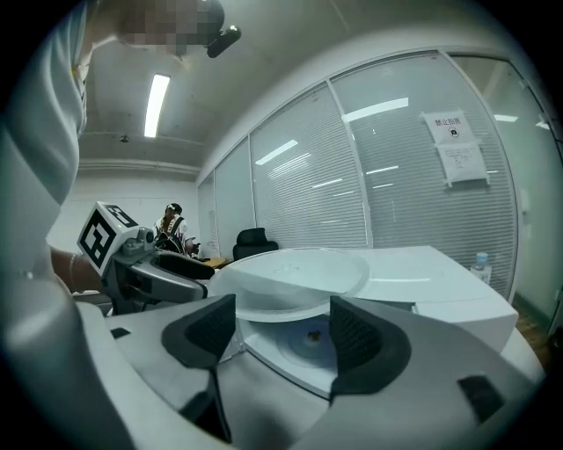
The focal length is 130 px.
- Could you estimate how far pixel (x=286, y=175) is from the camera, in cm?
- 112.2 cm.
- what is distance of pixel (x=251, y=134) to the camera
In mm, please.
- 1412 mm.
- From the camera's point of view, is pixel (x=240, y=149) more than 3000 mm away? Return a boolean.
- False
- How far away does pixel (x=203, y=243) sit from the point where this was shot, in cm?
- 268.4 cm.
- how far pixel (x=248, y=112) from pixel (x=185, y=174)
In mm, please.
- 2291 mm.
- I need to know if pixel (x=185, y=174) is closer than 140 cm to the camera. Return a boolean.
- False
